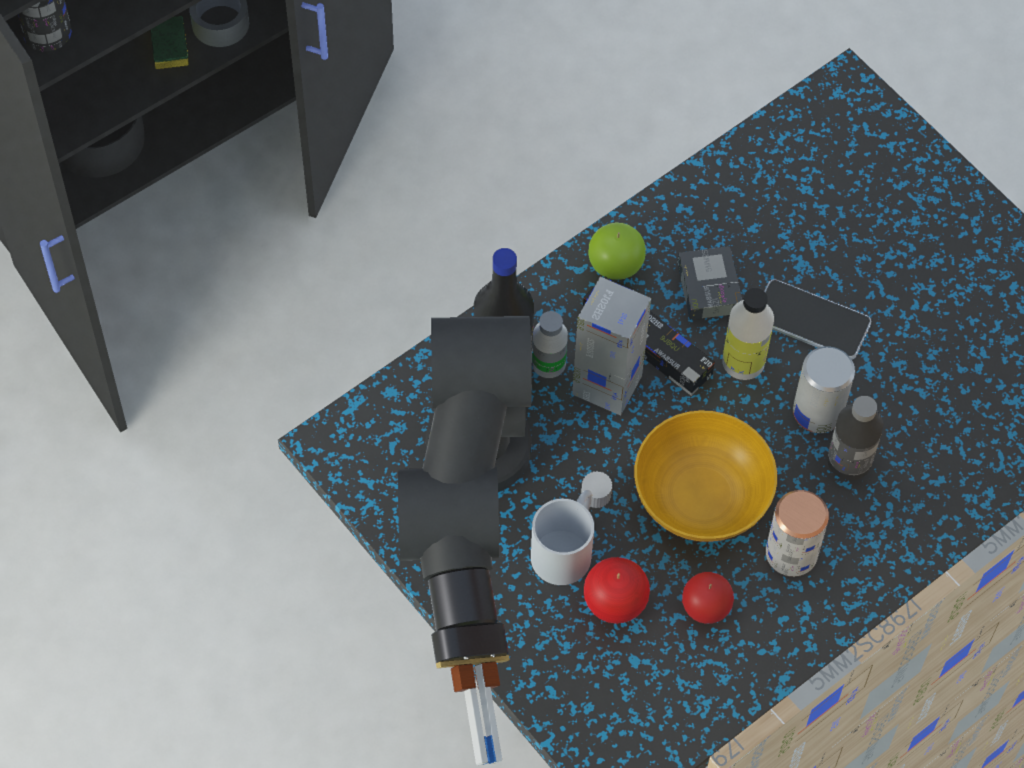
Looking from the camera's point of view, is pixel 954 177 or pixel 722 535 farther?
pixel 954 177

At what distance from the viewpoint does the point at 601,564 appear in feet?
10.335

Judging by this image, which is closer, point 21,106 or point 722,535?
point 722,535

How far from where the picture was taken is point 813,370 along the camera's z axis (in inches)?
126.73

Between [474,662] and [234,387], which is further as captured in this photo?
[234,387]

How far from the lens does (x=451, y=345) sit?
2.855 m

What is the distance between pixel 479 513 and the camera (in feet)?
9.337

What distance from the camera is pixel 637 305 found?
10.387 ft

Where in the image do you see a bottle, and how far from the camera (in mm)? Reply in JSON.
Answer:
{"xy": [748, 336], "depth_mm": 3249}

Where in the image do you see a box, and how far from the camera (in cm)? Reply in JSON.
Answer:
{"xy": [610, 345], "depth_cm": 317.8}

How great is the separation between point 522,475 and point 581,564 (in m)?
0.169

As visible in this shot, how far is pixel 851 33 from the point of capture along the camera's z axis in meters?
4.667

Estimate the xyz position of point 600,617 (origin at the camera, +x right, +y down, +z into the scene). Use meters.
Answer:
(0.110, 0.289, 3.149)

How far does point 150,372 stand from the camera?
14.142 ft

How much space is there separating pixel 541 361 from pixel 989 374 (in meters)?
0.595

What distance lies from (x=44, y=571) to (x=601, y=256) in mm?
1256

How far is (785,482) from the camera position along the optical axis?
3.279m

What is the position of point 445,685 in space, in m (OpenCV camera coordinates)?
(-0.106, 0.480, 4.047)

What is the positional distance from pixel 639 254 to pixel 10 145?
39.59 inches
